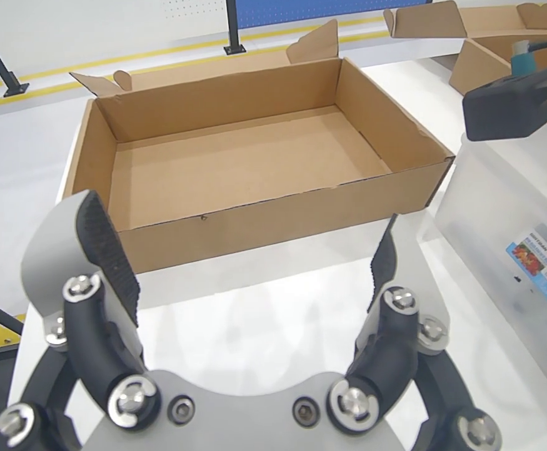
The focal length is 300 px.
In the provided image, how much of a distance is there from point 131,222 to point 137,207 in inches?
0.81

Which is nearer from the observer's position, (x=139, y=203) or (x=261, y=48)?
(x=139, y=203)

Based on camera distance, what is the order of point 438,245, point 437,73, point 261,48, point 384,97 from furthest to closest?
point 261,48
point 437,73
point 384,97
point 438,245

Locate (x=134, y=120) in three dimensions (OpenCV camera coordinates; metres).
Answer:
(-0.175, -0.133, 0.350)

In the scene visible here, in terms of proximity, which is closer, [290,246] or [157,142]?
[290,246]

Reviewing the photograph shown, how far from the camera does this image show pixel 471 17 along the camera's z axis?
0.56 m

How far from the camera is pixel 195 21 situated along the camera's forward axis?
149.3 centimetres

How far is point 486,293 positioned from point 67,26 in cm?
188.0

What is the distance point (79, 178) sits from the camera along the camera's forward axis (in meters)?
0.24

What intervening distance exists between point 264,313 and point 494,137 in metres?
0.19

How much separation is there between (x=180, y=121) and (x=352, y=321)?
306mm

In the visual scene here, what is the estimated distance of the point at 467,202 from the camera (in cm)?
26.5

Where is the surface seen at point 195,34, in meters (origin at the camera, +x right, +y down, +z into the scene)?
(-0.427, -1.075, 1.549)

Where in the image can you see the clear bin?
(510,245)

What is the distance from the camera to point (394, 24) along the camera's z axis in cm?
57.4

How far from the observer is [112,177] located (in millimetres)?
326

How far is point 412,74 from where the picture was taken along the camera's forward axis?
0.50m

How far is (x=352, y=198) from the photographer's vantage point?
0.27m
